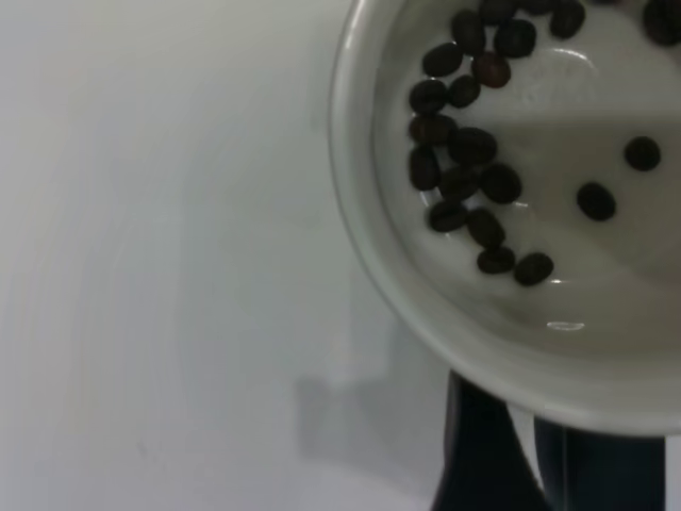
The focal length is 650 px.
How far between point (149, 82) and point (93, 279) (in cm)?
6.7

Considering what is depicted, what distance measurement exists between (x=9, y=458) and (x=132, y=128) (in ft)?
0.406

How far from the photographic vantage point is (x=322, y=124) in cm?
19.2

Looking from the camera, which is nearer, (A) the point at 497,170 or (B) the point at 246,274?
(A) the point at 497,170

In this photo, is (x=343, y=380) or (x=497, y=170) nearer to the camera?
(x=497, y=170)

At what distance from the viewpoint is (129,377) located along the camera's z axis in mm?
218

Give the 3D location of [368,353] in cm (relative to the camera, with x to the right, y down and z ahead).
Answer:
(0.6, 2.8, 19.9)

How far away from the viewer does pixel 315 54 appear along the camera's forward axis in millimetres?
189

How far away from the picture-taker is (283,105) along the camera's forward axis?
0.193 metres

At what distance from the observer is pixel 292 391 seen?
0.677 feet

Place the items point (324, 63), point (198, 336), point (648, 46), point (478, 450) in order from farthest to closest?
point (198, 336) → point (324, 63) → point (648, 46) → point (478, 450)

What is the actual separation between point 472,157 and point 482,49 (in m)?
0.029

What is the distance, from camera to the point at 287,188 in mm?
197

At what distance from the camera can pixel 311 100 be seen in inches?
7.53

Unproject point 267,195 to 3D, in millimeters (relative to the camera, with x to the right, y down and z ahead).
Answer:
(-24, -21, 199)

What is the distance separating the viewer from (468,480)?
8.7 cm

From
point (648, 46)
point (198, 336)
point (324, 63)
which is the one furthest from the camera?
point (198, 336)

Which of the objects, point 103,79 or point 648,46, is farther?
point 103,79

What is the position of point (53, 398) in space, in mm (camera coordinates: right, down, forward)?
(-99, 46, 223)

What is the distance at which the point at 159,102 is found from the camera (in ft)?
0.665

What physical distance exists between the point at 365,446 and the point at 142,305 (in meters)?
0.085

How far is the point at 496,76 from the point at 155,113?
103 mm

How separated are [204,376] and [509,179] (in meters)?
0.114
